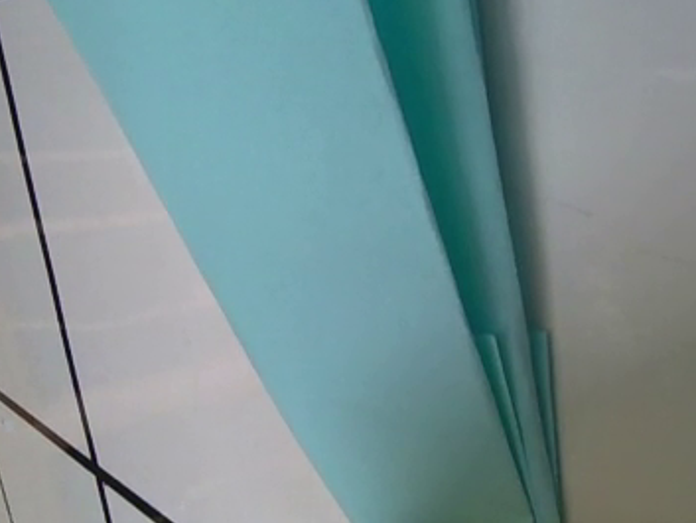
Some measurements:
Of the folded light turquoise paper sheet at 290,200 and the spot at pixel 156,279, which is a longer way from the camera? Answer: the spot at pixel 156,279
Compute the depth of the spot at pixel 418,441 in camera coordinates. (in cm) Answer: around 7.9 centimeters
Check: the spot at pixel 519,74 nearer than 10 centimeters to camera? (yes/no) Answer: yes
